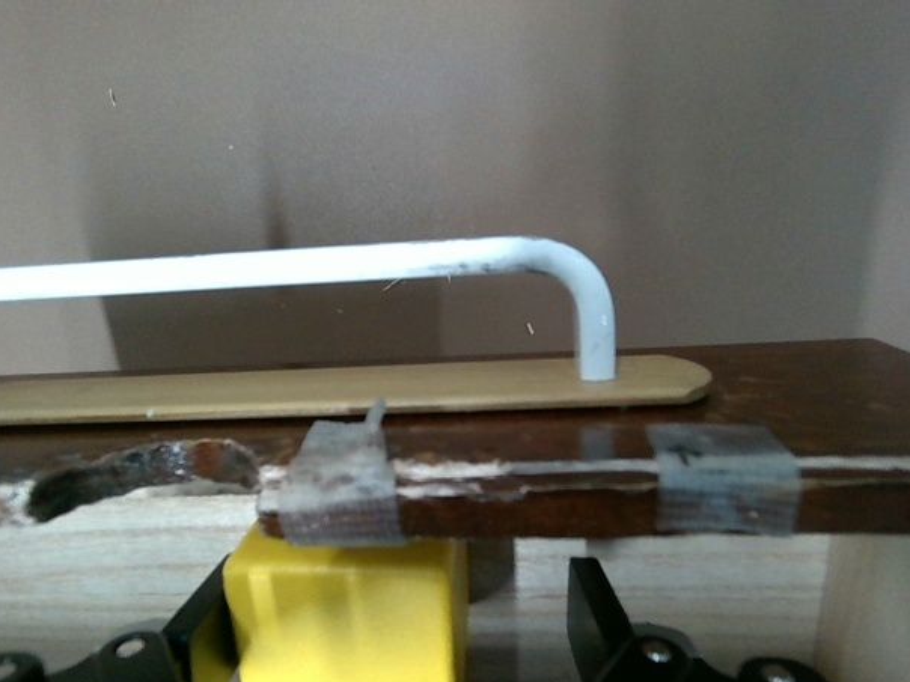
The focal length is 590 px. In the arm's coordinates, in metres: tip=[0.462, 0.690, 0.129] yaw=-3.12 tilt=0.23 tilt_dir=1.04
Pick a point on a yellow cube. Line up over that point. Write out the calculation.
Yellow cube: at (348, 633)
Going straight down, the gripper lands at: (417, 575)
Error right in the picture ≈ -0.009 m
Error up in the picture ≈ 0.012 m (measured parallel to the ground, though from here the point appears below the landing spot)
Picture right, in the arm's axes = (cos(yaw), sin(yaw)) = (cos(-3.12), sin(-3.12)) = (-1.000, -0.022)
Picture up, in the arm's axes = (-sin(yaw), cos(yaw)) = (0.022, -1.000)
Move = error right × picture right + error up × picture up = -0.009 × (-1.000, -0.022) + 0.012 × (0.022, -1.000) = (0.009, -0.012) m
Goal = tip + move = (0.462, 0.690) + (0.009, -0.012) = (0.471, 0.678) m
Length of the move = √(0.009² + (-0.012)²) = 0.015 m
Lined up before moving (within 0.02 m)? 0.015 < 0.02, so yes
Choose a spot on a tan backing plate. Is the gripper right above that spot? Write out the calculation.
Tan backing plate: at (348, 389)
Going straight down, the gripper lands at: (417, 575)
Error right in the picture ≈ -0.011 m
Error up in the picture ≈ 0.062 m
Picture right, in the arm's axes = (cos(yaw), sin(yaw)) = (cos(-3.12), sin(-3.12)) = (-1.000, -0.022)
Picture up, in the arm's axes = (-sin(yaw), cos(yaw)) = (0.022, -1.000)
Move = error right × picture right + error up × picture up = -0.011 × (-1.000, -0.022) + 0.062 × (0.022, -1.000) = (0.012, -0.062) m
Goal = tip + move = (0.462, 0.690) + (0.012, -0.062) = (0.474, 0.628) m
Length of the move = √(0.012² + (-0.062)²) = 0.063 m
Lined up (within 0.02 m)? 0.063 ≥ 0.02, so no
